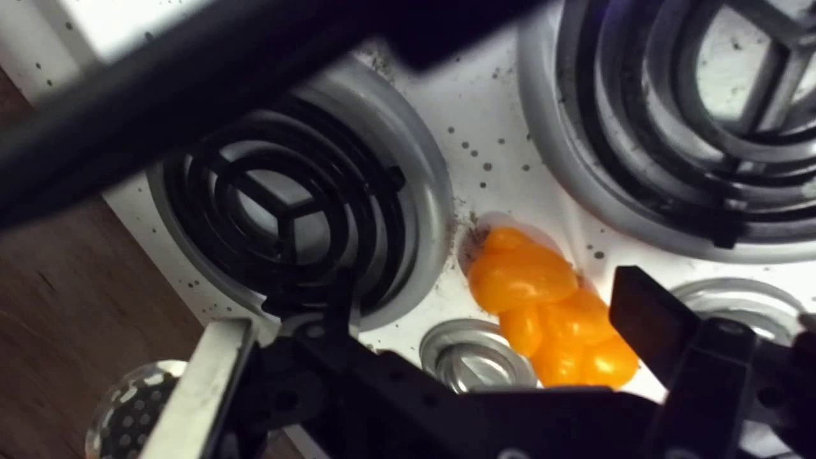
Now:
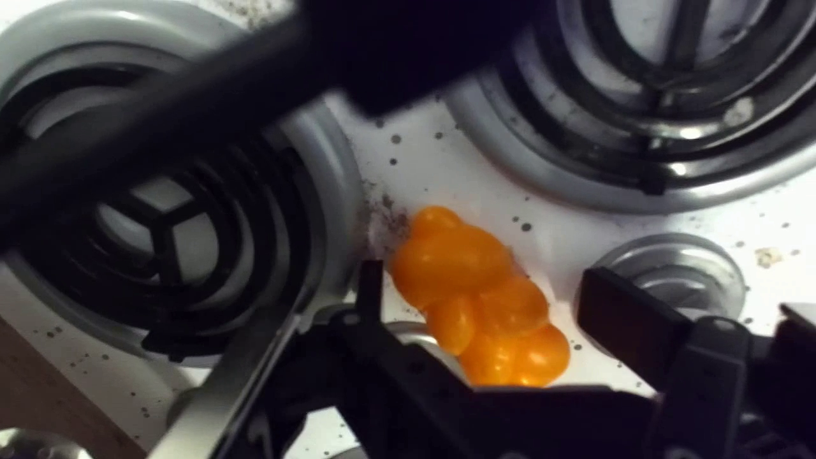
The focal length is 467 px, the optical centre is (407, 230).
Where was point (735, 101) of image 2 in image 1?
[813, 176]
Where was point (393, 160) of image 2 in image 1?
[482, 184]
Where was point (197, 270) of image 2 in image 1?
[310, 255]
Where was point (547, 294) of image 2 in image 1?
hidden
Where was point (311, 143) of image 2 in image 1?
[414, 166]
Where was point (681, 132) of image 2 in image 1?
[756, 195]
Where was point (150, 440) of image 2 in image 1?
hidden
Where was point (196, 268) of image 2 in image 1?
[310, 253]
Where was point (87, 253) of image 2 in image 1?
[230, 231]
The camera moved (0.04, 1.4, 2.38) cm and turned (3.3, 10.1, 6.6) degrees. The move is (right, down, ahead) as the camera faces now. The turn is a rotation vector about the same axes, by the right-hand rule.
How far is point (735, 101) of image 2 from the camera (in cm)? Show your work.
Same point in image 1: (813, 176)
Lens distortion: small
Without the rotation = (813, 176) rotated by (-3.3, -10.1, -6.6) degrees = (679, 172)
Disparity in y = 172 − 101 = 71 px
Pixels from centre = 172 − 230 = -58 px
Depth = (focal length × move down − pixels from centre × move ahead) / disparity = (467 × 1.4 − (-58) × 2.38) / 71 = (653.8 − (-138.04)) / 71 = 791.84 / 71 = 11.2 cm
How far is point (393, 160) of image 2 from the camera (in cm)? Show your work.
Same point in image 1: (482, 184)
Lens distortion: small
Without the rotation = (482, 184) rotated by (-3.3, -10.1, -6.6) degrees = (395, 208)
Disparity in y = 208 − 160 = 48 px
Pixels from centre = 208 − 230 = -22 px
Depth = (focal length × move down − pixels from centre × move ahead) / disparity = (467 × 1.4 − (-22) × 2.38) / 48 = (653.8 − (-52.36)) / 48 = 706.16 / 48 = 14.7 cm
